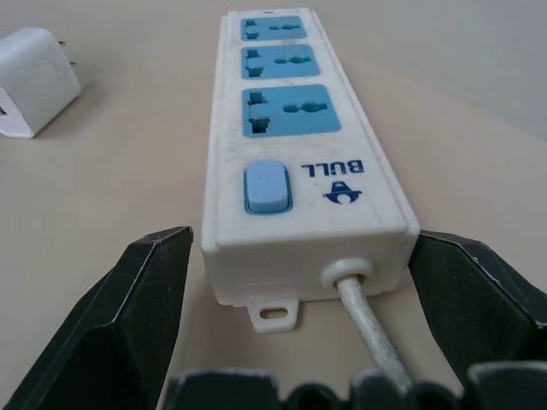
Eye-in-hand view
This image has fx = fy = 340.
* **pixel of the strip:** <295, 141>
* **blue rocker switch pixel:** <267, 185>
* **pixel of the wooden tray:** not in this picture
